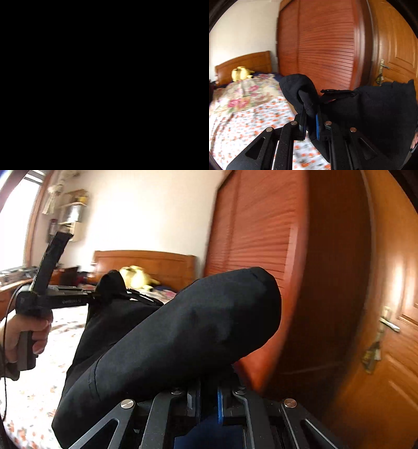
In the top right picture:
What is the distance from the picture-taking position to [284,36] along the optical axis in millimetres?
999

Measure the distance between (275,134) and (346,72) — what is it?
0.525 meters

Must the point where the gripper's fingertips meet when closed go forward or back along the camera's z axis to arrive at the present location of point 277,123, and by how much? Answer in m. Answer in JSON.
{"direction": "forward", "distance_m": 0.333}

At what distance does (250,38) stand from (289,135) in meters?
1.916

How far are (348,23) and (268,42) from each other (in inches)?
65.82

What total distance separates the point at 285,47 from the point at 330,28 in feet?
2.693

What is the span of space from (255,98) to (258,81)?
511mm

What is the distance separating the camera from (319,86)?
728 millimetres

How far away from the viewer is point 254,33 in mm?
1074

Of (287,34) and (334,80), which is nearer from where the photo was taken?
(334,80)

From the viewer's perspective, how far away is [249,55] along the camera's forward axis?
3.825ft

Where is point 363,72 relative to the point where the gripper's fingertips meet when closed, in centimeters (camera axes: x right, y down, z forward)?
(33.7, -13.2, 30.8)

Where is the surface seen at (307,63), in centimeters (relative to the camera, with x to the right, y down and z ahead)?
(-4.5, -23.7, 77.6)

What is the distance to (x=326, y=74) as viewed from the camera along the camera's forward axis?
2.080ft

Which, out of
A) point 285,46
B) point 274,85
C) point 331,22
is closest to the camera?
point 331,22

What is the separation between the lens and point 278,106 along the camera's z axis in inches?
23.92

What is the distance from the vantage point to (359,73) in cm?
41.8

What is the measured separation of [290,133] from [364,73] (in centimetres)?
59.9

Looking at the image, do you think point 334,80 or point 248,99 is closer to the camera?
point 334,80

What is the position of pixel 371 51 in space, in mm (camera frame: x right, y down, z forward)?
(558, -342, 537)

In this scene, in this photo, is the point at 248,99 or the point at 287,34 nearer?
the point at 248,99

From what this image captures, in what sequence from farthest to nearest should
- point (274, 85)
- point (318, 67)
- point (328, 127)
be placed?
point (274, 85) → point (318, 67) → point (328, 127)

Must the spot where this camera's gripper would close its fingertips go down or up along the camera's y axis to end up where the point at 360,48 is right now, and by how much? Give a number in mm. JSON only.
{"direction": "up", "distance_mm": 260}

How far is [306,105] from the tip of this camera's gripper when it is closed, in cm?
3.0

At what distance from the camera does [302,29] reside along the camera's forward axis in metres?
0.673

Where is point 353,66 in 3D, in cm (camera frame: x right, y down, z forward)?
(26.0, -12.8, 43.8)

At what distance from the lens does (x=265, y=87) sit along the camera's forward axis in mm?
909
